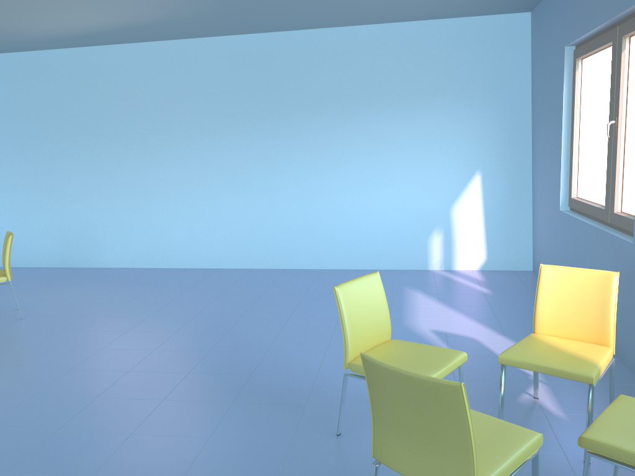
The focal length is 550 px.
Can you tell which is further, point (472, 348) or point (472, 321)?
point (472, 321)

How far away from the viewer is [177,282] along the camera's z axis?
18.3ft

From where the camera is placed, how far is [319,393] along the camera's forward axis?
2.96m

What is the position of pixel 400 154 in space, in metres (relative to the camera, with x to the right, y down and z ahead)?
(0.84, -0.86, 5.60)

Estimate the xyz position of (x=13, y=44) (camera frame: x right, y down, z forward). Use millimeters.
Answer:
(-3228, -2054, 5848)

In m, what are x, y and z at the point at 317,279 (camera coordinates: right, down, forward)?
(0.00, 0.41, 5.44)

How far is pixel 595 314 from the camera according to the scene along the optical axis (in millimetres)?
2493

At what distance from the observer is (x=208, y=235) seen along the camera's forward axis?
6.11 m

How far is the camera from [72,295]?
523 centimetres

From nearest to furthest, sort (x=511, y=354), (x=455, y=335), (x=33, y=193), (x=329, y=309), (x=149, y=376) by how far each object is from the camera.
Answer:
1. (x=511, y=354)
2. (x=149, y=376)
3. (x=455, y=335)
4. (x=329, y=309)
5. (x=33, y=193)

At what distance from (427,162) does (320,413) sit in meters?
3.45

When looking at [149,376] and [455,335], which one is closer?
[149,376]

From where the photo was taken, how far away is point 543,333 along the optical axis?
265 centimetres

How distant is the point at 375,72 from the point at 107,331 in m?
3.55

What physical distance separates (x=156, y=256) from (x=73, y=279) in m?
0.90

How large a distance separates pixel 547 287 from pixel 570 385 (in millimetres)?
664

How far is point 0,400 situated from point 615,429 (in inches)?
118

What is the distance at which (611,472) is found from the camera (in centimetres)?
216

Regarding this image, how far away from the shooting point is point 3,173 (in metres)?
6.53

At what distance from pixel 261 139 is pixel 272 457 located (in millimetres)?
4013

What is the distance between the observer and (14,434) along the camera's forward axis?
104 inches

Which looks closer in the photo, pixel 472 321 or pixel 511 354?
pixel 511 354

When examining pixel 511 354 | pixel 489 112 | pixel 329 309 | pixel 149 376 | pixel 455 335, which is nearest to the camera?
pixel 511 354
